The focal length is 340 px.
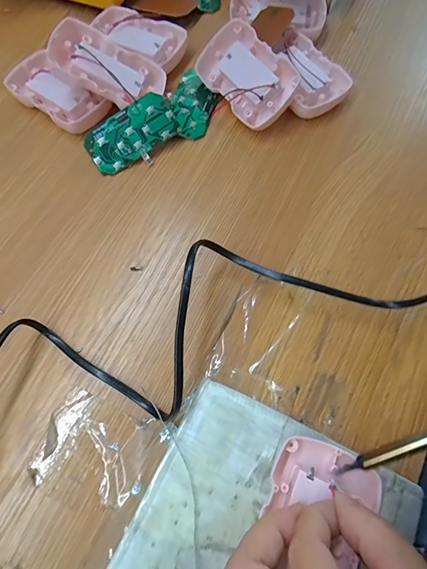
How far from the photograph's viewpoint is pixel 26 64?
29.9 cm

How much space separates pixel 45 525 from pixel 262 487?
124 millimetres

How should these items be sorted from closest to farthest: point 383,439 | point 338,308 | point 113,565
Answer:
point 113,565 → point 383,439 → point 338,308

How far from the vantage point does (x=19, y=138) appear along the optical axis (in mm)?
295

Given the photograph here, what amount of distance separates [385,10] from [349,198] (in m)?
0.22

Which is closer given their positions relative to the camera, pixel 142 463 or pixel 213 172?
pixel 142 463

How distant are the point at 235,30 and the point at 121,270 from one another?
0.22m

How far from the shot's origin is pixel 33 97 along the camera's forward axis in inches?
11.28

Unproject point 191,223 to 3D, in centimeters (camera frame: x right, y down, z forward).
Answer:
(-1.6, -4.6, 25.9)

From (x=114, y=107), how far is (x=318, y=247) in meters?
0.20

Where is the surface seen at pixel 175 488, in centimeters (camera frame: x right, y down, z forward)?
(-2.1, 11.5, 19.2)

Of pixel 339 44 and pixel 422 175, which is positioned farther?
pixel 339 44

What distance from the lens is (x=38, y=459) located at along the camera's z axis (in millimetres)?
203

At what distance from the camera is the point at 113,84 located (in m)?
0.27

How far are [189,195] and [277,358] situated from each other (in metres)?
0.14

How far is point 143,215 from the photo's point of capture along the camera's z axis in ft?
0.86

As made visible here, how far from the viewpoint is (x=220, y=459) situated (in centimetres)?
19.8

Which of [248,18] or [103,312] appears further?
[248,18]

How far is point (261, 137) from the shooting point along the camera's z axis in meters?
0.29

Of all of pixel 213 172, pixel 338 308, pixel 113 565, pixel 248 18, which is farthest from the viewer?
pixel 248 18

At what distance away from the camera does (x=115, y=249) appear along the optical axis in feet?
0.83

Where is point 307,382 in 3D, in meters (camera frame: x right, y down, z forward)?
(0.060, 0.063, 0.217)

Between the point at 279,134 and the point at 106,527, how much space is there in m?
0.30
